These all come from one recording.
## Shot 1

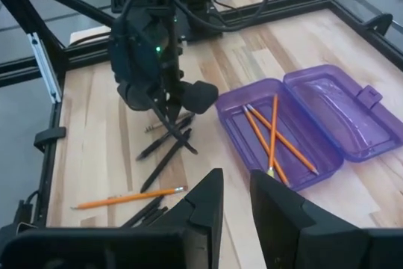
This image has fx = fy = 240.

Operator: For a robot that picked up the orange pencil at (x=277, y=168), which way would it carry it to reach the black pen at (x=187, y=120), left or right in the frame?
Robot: left
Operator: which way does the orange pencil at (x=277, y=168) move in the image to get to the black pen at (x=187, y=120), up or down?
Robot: up
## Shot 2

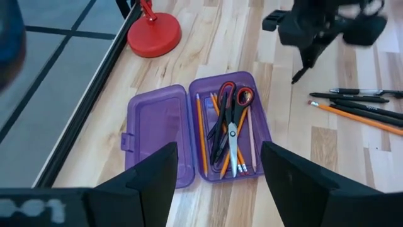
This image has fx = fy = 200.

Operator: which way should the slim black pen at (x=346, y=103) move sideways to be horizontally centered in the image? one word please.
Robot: left
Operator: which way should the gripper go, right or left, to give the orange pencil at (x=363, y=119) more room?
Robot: left
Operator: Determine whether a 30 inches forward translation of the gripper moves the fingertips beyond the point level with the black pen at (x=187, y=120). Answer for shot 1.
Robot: yes
